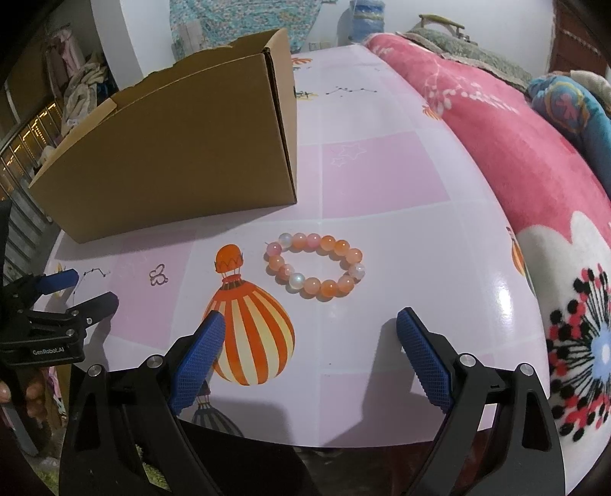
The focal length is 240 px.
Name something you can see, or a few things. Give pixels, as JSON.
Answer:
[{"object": "pink flowered blanket", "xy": [534, 183]}]

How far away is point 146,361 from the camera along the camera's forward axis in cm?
6.4

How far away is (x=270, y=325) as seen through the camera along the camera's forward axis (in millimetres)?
128

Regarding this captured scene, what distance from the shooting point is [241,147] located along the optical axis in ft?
0.41

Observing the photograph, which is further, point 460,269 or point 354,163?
point 354,163

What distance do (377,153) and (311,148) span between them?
63mm

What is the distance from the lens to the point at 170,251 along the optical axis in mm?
164

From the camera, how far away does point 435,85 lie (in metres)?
0.25

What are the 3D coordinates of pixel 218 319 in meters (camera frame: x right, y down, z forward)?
(-0.046, 0.034, 0.105)

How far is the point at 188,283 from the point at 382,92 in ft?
1.05

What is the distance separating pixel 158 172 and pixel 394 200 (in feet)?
0.55

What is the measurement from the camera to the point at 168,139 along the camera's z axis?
10.9cm

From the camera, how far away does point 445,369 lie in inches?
2.54

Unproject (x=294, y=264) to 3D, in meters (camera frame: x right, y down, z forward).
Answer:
(-0.011, 0.009, 0.146)

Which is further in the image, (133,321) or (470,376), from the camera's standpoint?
(133,321)

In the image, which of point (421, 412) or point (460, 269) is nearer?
point (421, 412)

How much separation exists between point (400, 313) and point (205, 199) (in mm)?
151

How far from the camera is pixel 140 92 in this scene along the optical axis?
20.2 centimetres
